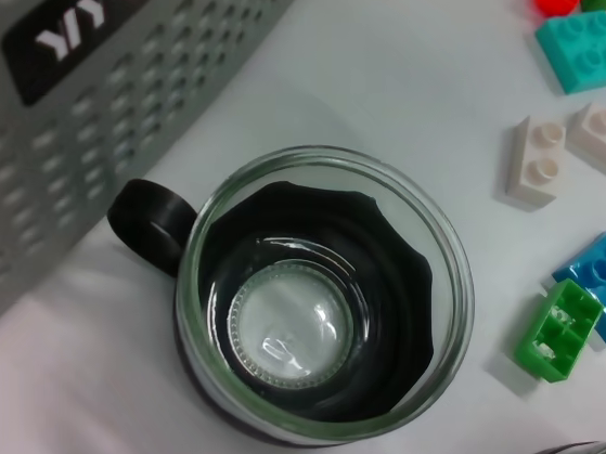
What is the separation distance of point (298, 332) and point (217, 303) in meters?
0.028

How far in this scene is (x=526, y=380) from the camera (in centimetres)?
22.3

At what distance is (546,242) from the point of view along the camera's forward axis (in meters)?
0.245

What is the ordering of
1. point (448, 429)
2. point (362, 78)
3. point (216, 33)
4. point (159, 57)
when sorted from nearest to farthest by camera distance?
point (159, 57) < point (216, 33) < point (448, 429) < point (362, 78)

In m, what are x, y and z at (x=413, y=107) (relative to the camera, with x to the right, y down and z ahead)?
(0.042, -0.046, 0.252)

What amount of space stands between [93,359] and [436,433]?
10.7cm

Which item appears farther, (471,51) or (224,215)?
(471,51)

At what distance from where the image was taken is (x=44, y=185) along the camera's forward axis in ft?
0.481

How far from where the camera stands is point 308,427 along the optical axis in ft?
0.501

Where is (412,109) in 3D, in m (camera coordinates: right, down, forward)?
(0.042, -0.045, 0.252)

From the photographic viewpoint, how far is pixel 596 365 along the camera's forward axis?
23.1cm

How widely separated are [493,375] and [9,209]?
0.519 feet

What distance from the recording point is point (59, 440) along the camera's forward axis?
0.185 meters

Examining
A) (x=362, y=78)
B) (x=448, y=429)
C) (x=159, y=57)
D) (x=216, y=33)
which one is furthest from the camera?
(x=362, y=78)

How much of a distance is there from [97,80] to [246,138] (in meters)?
0.098

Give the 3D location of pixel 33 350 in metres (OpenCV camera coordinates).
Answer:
(-0.077, 0.035, 0.191)

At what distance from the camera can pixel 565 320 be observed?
0.729ft

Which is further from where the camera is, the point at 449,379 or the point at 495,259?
the point at 495,259

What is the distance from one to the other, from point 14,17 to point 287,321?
0.430ft

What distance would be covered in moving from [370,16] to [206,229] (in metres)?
0.136

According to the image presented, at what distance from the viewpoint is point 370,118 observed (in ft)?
0.806

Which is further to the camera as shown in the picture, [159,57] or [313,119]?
[313,119]

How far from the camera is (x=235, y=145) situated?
229mm
